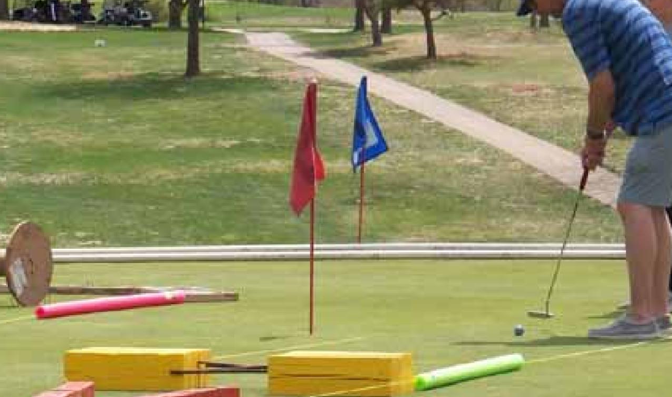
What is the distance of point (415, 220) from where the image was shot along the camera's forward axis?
35.5m

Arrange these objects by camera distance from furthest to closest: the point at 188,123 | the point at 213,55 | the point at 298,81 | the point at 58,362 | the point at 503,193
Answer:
1. the point at 213,55
2. the point at 298,81
3. the point at 188,123
4. the point at 503,193
5. the point at 58,362

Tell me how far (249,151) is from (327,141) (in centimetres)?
240

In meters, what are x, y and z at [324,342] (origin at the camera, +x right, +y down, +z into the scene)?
(-0.06, 0.82, 12.26)

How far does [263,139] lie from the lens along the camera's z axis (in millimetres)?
45193

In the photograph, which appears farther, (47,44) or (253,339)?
(47,44)

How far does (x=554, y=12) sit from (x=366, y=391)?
153 inches

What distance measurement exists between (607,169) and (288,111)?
11.2 meters

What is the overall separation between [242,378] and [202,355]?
94 centimetres

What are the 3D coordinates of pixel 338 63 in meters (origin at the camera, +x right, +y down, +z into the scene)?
(0.07, -4.13, 65.93)

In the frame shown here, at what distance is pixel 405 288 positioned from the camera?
58.8 feet

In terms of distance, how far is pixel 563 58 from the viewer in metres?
65.4

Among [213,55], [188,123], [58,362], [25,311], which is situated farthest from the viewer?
[213,55]

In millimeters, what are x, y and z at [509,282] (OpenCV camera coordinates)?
(1512, 732, 18849)

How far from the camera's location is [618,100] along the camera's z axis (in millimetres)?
12728

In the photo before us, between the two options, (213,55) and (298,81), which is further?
(213,55)

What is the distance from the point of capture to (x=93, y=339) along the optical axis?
12.8 meters

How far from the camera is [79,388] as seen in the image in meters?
8.50

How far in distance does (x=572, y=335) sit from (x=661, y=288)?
0.68 metres

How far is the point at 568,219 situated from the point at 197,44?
2550 centimetres

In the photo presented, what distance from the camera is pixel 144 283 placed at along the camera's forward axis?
19.4 metres

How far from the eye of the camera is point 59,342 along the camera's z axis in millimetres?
12630

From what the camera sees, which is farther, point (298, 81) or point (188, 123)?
point (298, 81)
